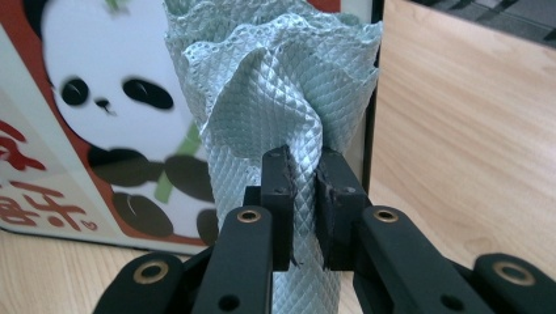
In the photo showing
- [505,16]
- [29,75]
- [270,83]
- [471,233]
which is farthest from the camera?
[505,16]

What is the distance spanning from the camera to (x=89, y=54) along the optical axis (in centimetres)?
10.8

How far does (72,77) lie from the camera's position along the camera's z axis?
11.7 centimetres

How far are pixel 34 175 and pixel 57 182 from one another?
0.015 m

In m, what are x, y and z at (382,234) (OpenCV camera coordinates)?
(0.023, 0.017, 0.063)

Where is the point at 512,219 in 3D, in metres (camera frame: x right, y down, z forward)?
(0.142, 0.038, 0.170)

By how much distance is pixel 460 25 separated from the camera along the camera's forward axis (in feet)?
0.917

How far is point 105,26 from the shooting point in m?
0.100

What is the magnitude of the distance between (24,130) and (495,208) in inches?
10.71

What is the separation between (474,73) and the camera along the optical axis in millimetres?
241

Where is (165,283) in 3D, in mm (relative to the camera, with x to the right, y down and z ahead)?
(-21, 24, 54)

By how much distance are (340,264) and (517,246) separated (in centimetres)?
14.9

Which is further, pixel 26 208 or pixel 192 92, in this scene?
pixel 26 208

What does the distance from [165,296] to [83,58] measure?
0.103 m

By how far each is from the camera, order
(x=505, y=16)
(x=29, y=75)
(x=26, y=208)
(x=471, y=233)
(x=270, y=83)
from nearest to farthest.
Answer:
(x=270, y=83) < (x=29, y=75) < (x=471, y=233) < (x=26, y=208) < (x=505, y=16)

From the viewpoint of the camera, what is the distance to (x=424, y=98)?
0.236 metres

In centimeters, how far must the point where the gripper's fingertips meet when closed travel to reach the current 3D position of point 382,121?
14.7

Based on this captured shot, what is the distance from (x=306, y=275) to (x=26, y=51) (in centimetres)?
13.7

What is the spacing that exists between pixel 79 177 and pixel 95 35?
0.095 meters

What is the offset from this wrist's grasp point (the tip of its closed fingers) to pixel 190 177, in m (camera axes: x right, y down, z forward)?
(-0.052, 0.004, 0.029)

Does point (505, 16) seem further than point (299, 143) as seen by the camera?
Yes

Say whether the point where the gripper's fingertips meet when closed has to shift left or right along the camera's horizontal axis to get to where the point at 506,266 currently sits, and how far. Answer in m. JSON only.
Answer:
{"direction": "right", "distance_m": 0.036}

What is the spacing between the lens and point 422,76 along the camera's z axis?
0.824 ft

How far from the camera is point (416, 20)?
0.298 m

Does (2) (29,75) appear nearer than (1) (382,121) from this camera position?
Yes

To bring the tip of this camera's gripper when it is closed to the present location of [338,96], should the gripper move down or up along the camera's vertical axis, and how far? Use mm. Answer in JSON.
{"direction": "up", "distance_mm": 25}

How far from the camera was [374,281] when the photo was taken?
0.066 m
